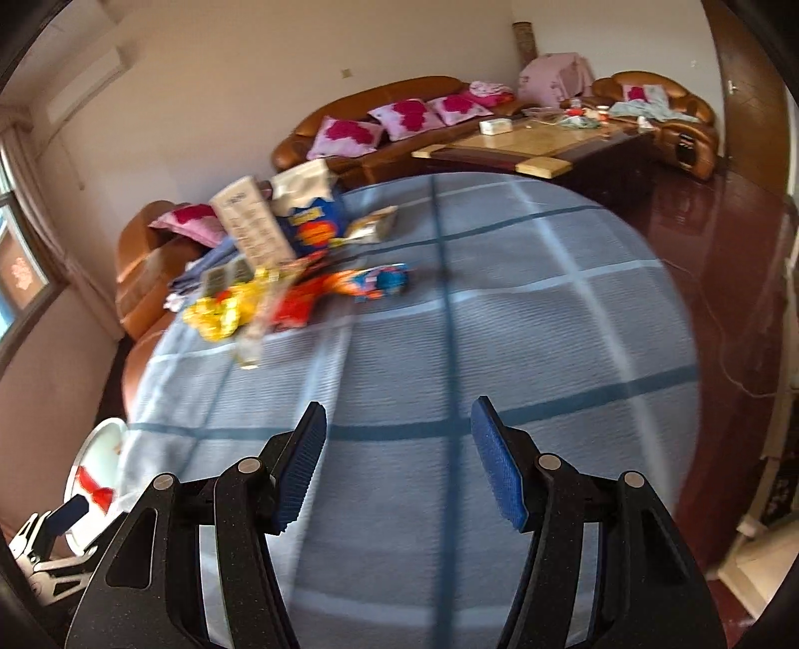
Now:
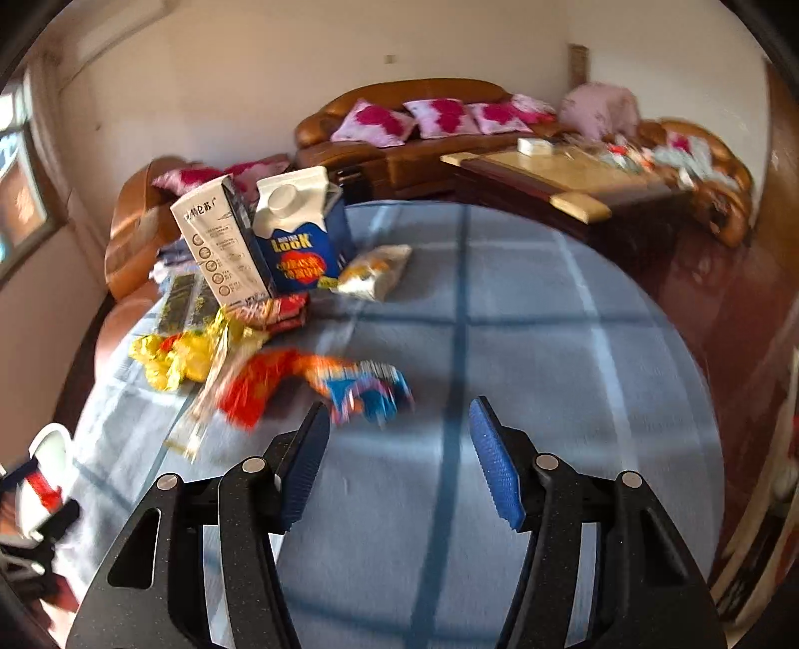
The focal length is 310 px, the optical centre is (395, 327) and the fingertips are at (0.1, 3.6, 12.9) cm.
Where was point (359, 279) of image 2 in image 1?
[362, 229]
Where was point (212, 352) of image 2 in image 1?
[261, 290]
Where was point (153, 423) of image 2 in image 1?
[210, 367]
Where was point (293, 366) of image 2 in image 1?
[326, 284]
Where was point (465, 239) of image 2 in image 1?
[435, 193]
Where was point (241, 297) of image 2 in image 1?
[272, 262]
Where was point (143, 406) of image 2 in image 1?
[199, 361]
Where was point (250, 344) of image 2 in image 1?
[291, 278]
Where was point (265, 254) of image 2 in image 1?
[285, 230]
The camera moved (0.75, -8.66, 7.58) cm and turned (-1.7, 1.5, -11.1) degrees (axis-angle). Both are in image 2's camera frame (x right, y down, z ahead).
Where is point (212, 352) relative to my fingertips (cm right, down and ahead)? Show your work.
Match in image 1: (261, 290)
Lens distortion: too large to triangulate
Depth ≈ 19.2 cm
Right of the camera ≈ -13.0 cm
Down from the camera ≈ 1.8 cm
Offset = (right, down, depth) - fingertips = (-13.0, 1.8, 19.2) - (0.1, 3.6, 12.9) = (-13.1, -1.8, 6.3) cm
Would the fingertips close on that exact spot? no
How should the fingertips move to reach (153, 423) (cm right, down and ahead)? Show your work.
Match in image 1: (210, 367)
Lens distortion: too large to triangulate
Depth ≈ 19.5 cm
Right of the camera ≈ -20.8 cm
Down from the camera ≈ 8.2 cm
Offset = (right, down, depth) - fingertips = (-20.8, 8.2, 19.5) - (0.1, 3.6, 12.9) = (-20.9, 4.6, 6.6) cm
Would the fingertips close on that exact spot? no
